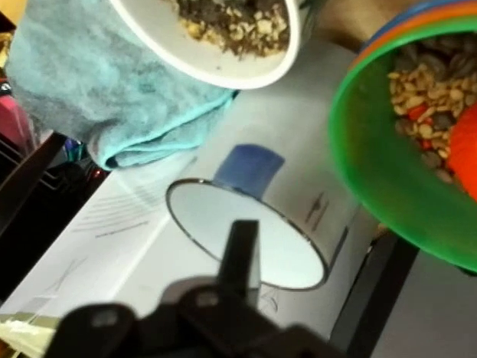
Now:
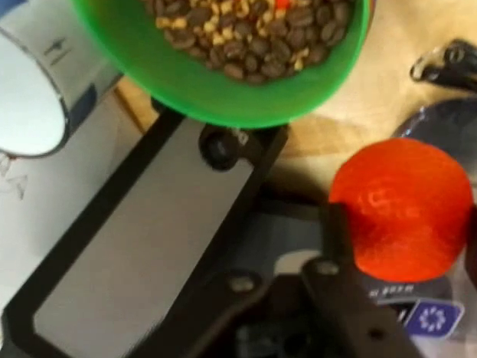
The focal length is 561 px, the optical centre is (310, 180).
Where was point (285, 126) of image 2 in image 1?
out of view
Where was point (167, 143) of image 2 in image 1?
[425, 263]
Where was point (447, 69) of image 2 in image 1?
out of view
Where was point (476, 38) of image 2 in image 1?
out of view
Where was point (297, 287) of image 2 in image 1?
on the gripper
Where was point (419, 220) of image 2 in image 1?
out of view
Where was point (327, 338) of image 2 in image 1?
on the gripper
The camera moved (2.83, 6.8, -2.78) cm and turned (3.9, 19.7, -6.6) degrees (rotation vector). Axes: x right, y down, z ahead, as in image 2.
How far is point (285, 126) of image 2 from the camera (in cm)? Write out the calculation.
Same point in image 1: out of view, so can't triangulate
Depth ≈ 31.2 cm
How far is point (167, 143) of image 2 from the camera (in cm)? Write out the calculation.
Same point in image 1: (425, 263)
Lens distortion: small
Without the rotation = (425, 263) rotated by (-3.9, -19.7, 6.6) degrees = (218, 304)
Parallax in y = 304 − 143 = 161 px
Pixels from centre = 304 − 180 = 124 px
Depth = (focal length × move down − pixels from centre × move ahead) / parallax = (561 × 6.8 − 124 × (-2.78)) / 161 = (3814.8 − (-344.72)) / 161 = 4159.52 / 161 = 25.8 cm
